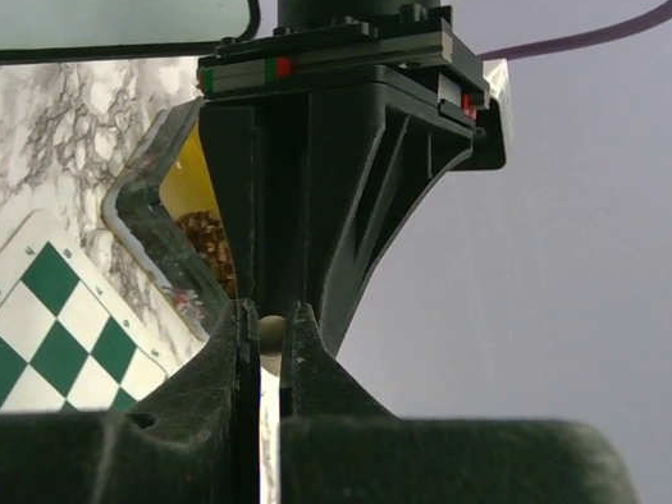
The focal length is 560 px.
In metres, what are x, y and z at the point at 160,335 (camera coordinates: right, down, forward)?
(-0.148, 0.070, 0.459)

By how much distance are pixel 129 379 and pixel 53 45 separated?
0.251 m

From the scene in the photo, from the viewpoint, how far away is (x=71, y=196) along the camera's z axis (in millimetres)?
391

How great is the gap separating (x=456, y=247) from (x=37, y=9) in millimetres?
535

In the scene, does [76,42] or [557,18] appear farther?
[557,18]

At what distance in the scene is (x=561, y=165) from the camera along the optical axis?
0.669 m

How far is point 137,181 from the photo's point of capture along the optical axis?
0.423 metres

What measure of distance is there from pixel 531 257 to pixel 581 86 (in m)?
0.219

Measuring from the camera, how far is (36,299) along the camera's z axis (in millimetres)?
341

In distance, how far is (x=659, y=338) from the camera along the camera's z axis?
1.915ft

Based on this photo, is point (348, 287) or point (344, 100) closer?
point (344, 100)

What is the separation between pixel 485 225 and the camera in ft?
2.243

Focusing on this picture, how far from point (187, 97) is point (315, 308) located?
49.3cm

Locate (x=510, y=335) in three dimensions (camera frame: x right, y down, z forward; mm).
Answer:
(192, 93, 636)

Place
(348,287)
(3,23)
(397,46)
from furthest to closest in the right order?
(3,23)
(348,287)
(397,46)

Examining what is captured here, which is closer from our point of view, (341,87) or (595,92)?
(341,87)

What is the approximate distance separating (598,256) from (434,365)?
0.707 ft

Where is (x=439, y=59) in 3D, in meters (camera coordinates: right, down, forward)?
(0.027, -0.050, 0.146)

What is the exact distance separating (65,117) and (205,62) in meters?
0.287

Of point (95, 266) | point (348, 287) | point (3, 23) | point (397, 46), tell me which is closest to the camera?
point (397, 46)

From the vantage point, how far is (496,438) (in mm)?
34

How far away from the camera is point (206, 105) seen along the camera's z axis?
170mm

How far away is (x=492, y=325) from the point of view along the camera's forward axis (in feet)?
2.121
